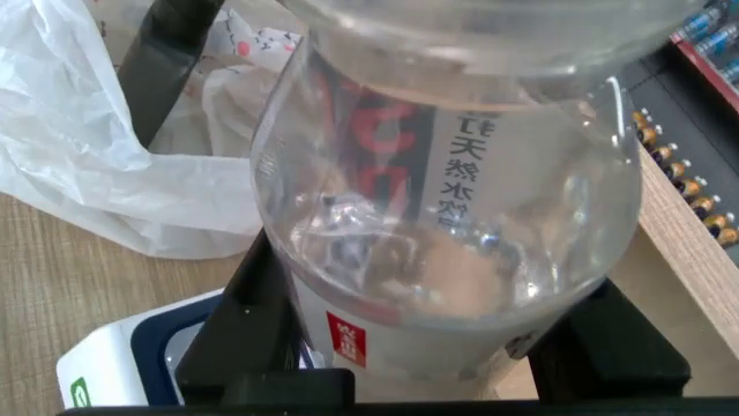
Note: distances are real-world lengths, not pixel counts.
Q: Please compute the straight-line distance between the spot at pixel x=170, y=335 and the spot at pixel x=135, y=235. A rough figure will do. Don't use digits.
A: Three inches
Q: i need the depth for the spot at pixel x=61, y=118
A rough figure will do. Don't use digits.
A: Seven inches
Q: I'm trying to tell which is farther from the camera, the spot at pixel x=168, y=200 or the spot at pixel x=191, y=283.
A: The spot at pixel x=191, y=283
